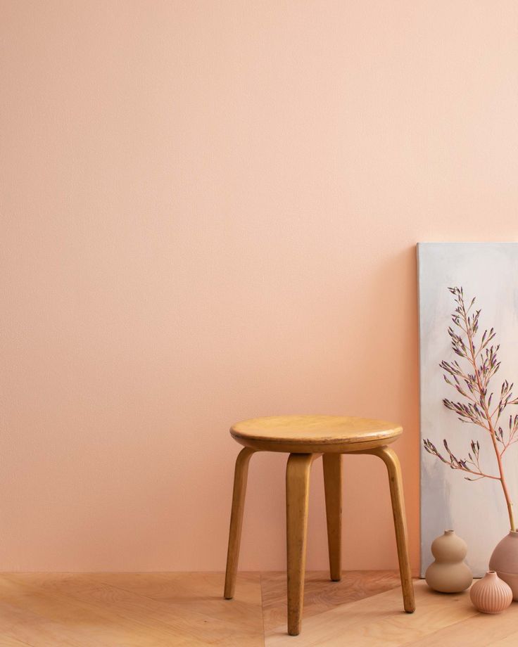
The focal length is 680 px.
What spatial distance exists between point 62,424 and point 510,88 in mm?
1611

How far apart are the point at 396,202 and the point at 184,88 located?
0.69 meters

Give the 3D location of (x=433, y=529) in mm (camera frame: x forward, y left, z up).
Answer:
(1889, -482, -571)

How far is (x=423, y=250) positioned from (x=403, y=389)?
1.32ft

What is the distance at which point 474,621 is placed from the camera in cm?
159

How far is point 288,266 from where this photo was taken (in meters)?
1.96

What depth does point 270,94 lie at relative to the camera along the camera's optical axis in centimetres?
196

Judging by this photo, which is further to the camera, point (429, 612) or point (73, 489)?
point (73, 489)

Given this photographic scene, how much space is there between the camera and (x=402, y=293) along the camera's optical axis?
1.97 metres

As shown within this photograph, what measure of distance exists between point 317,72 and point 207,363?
89cm

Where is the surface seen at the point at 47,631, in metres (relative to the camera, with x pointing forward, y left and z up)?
(1.54, 0.48, -0.69)

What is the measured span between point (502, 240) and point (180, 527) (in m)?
1.24

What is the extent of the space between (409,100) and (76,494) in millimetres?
1479

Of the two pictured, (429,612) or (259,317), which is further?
(259,317)

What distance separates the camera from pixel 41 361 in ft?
6.44

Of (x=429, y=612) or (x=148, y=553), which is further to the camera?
(x=148, y=553)

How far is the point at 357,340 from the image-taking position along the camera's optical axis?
77.3 inches

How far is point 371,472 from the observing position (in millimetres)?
1965

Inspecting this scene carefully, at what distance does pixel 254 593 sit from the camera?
5.82ft

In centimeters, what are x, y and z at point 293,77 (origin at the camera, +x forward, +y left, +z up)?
(196, -10, 71)

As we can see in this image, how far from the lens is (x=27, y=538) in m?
1.95
